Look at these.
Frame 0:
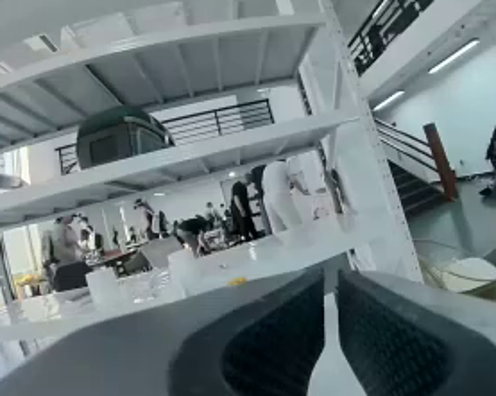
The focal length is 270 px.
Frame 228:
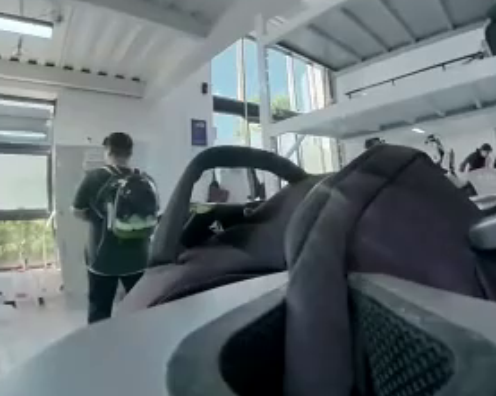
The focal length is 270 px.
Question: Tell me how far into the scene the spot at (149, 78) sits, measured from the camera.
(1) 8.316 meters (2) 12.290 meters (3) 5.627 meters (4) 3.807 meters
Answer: (4)

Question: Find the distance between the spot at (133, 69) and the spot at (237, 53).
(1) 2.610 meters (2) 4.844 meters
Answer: (1)

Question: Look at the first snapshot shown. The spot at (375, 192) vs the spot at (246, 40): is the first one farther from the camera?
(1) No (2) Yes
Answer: (2)

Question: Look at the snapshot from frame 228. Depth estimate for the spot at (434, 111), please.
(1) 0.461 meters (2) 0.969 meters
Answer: (2)

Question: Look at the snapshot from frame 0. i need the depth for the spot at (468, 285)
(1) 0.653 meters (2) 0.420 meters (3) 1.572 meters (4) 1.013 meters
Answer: (4)

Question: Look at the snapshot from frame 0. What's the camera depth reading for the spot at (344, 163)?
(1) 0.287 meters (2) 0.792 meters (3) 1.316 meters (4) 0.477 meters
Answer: (3)

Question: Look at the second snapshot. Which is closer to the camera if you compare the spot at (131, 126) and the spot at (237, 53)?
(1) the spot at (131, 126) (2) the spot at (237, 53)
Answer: (1)

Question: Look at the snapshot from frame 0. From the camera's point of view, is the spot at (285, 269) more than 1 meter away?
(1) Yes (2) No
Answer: (2)

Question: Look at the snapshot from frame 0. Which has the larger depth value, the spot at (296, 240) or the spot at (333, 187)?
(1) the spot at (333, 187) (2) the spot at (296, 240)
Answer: (1)

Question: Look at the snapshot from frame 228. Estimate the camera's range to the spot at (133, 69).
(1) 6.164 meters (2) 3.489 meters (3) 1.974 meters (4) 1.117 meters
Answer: (2)

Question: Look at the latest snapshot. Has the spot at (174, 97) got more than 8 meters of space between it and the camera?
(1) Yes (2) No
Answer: (2)

